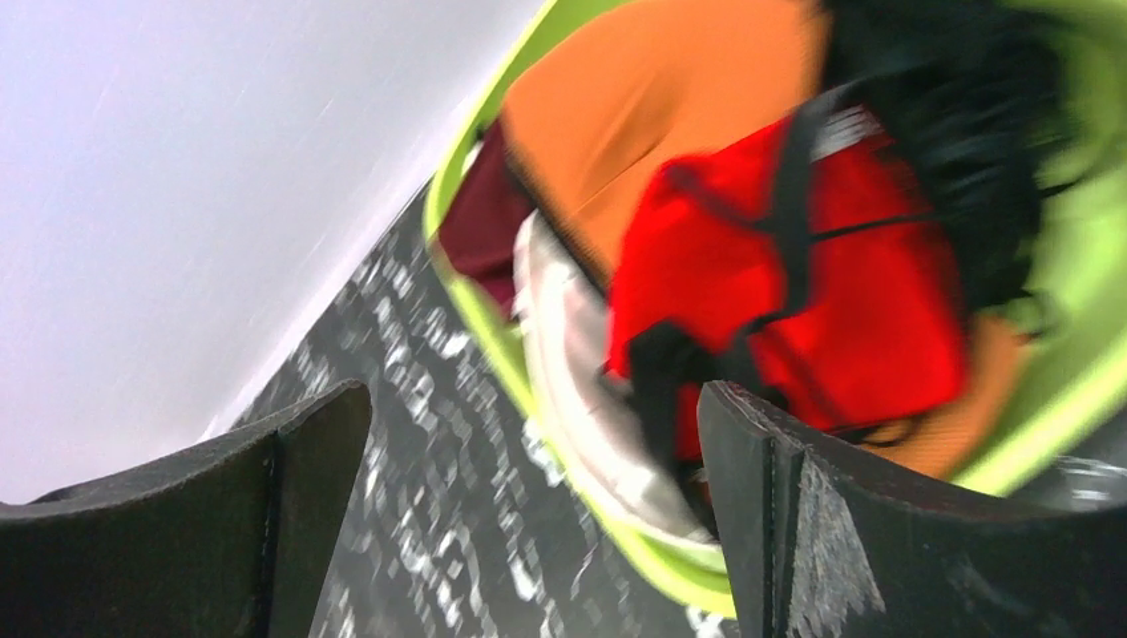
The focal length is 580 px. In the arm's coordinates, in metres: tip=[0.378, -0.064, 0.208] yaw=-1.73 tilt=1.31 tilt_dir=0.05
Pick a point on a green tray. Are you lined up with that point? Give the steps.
Green tray: at (1070, 395)
Spot straight below the gripper: (779, 461)
Gap right in the image ≈ 0.114 m
Gap up in the image ≈ 0.001 m
Image right, in the arm's axes = (cos(yaw), sin(yaw)) = (cos(-1.73), sin(-1.73)) = (-0.159, -0.987)
Image up, in the arm's axes = (-sin(yaw), cos(yaw)) = (0.987, -0.159)
Move = gap right · image right + gap up · image up = 0.114 · (-0.159, -0.987) + 0.001 · (0.987, -0.159) = (-0.017, -0.113) m
Target = tip + move = (0.378, -0.064) + (-0.017, -0.113) = (0.361, -0.177) m
Distance to move = √((-0.017)² + (-0.113)²) = 0.114 m
Lined up (within 0.02 m)? 0.114 ≥ 0.02, so no
